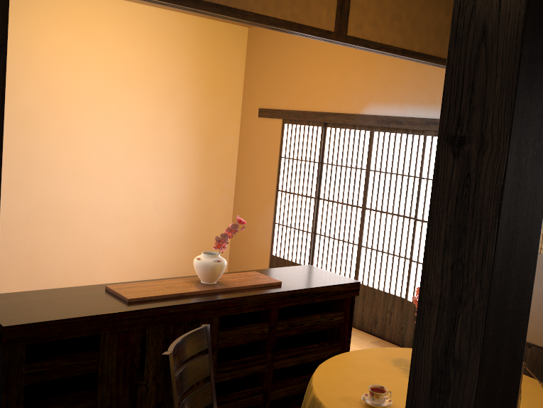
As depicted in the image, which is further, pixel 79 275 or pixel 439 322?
pixel 79 275

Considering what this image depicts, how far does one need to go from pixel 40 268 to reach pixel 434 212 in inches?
244

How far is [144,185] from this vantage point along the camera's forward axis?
704 centimetres

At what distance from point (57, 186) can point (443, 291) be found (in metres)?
6.10

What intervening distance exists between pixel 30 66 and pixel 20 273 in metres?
2.03

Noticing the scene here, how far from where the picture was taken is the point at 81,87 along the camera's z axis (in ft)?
21.1

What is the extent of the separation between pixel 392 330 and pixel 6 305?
153 inches

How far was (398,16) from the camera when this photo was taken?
13.3ft

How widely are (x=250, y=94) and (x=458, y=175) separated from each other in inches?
271

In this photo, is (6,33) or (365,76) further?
(365,76)

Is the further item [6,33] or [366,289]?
[366,289]

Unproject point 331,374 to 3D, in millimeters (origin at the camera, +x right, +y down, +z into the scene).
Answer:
(305, 858, 3179)

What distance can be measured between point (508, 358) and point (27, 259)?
6.18 m

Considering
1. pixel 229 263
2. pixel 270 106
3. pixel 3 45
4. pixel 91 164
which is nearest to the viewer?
pixel 3 45

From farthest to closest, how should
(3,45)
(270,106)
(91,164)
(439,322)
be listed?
1. (270,106)
2. (91,164)
3. (3,45)
4. (439,322)

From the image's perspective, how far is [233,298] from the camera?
3401 mm

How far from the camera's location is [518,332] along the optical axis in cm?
83

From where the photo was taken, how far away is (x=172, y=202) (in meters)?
7.30

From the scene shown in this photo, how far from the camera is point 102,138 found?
6650 millimetres

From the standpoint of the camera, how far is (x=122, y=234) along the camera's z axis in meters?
6.96

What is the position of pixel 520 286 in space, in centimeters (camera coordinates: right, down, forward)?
(33, 11, 82)

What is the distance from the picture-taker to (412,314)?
572 centimetres

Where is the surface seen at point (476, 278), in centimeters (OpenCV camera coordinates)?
(26, 9, 78)
